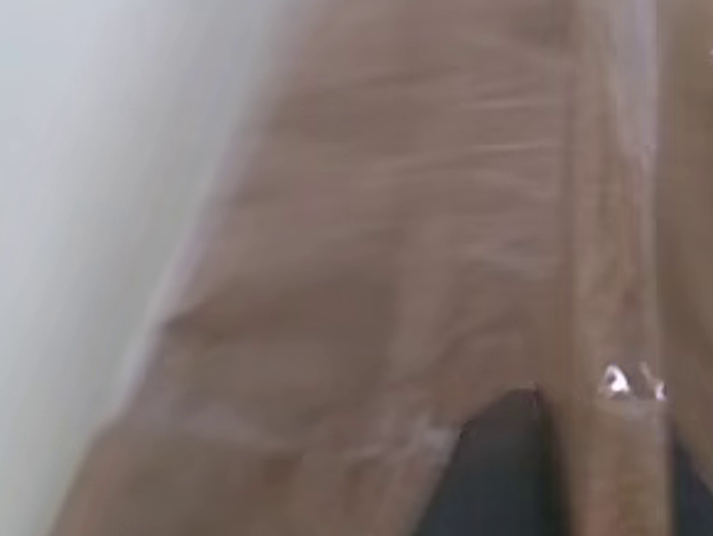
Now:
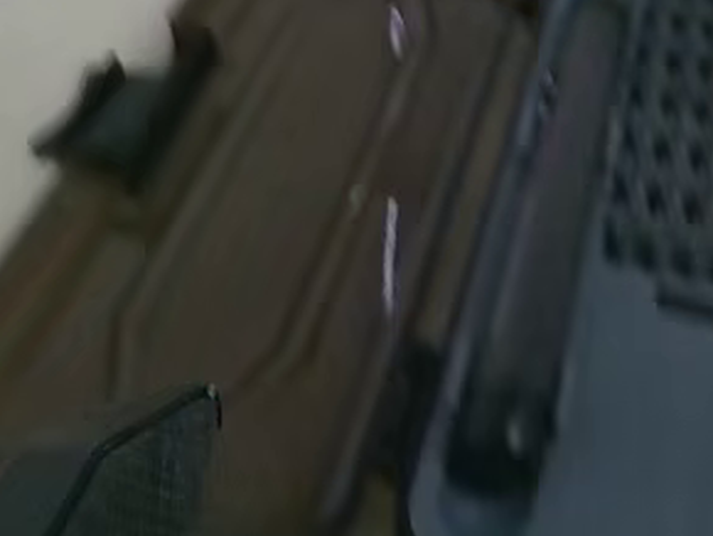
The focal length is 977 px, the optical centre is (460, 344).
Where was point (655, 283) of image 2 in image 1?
out of view
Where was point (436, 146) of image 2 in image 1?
out of view
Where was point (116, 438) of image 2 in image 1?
on the gripper
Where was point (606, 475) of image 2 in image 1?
out of view
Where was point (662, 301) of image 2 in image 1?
out of view
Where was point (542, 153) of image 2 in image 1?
out of view
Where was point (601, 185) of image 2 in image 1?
out of view
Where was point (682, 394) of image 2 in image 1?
out of view
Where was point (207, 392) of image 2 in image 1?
on the gripper
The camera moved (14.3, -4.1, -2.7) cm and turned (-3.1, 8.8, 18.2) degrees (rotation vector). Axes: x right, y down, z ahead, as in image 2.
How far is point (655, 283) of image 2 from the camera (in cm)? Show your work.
Match in image 1: out of view, so can't triangulate
Depth by eye: about 19.5 cm
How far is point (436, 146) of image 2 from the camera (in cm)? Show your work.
Match in image 1: out of view, so can't triangulate
Depth by eye: about 22.8 cm
